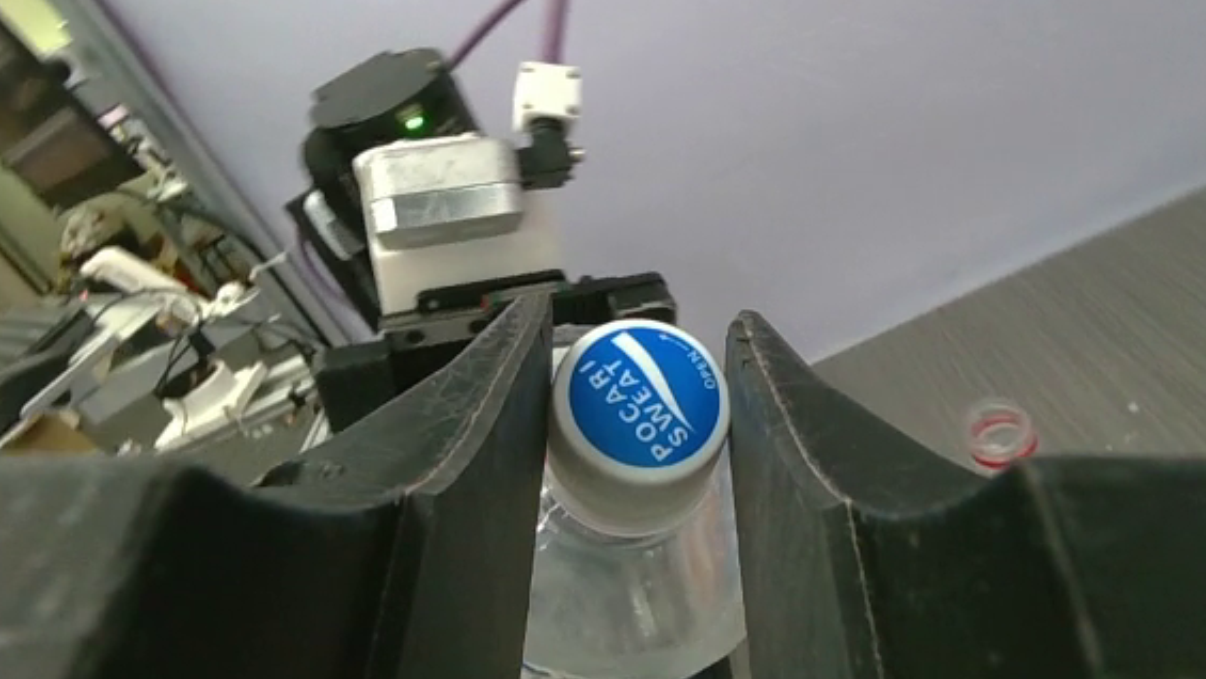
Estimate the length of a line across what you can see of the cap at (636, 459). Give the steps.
Physical size ~ 3.5 cm
Opposite edges: (631, 534), (647, 321)
Size in the image = sqrt((647 - 631)**2 + (534 - 321)**2) = 214 px
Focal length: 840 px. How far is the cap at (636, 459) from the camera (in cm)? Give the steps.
Distance = focal length * physical size / size in the image = 840 * 3.5 / 214 = 13.7 cm
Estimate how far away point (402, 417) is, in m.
0.090
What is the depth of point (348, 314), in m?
0.848
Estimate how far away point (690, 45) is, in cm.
78.8
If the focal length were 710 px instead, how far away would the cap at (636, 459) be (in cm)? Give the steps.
Distance = focal length * physical size / size in the image = 710 * 3.5 / 214 = 11.6 cm
